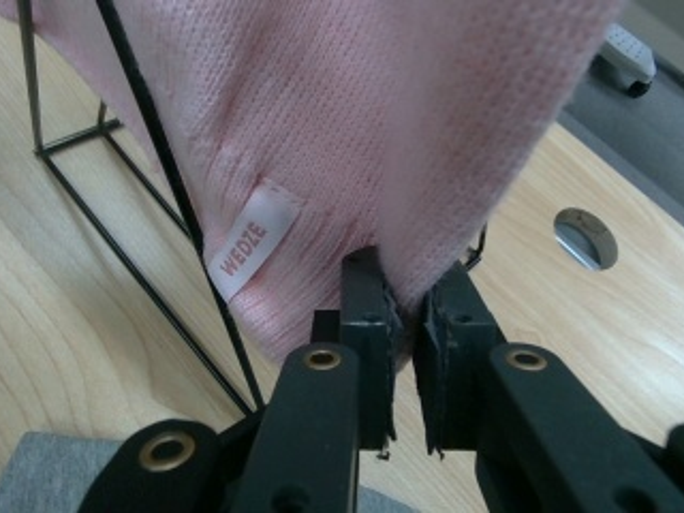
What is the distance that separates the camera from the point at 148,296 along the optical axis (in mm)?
220

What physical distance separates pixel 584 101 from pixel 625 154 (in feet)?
0.720

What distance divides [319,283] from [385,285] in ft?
0.100

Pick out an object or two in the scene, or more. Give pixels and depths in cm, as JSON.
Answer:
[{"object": "sewn tag", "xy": [251, 242], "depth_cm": 12.4}]

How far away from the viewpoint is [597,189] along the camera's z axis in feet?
1.108

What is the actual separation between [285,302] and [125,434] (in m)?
0.112

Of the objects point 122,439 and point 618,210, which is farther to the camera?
point 618,210

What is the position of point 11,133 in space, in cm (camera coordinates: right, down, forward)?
(-17.1, -6.4, 24.5)

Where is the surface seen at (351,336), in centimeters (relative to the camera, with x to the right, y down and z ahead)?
(0.2, 1.3, 7.6)

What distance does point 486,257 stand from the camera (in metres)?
0.280

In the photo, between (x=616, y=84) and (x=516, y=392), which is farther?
(x=616, y=84)

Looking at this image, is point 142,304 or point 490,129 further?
point 142,304

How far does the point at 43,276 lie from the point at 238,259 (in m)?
0.135

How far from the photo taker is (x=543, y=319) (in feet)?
0.878

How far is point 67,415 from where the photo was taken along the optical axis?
7.41 inches

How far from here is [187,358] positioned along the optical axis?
0.690 ft

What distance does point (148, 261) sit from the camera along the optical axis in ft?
0.748

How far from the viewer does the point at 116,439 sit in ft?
0.618
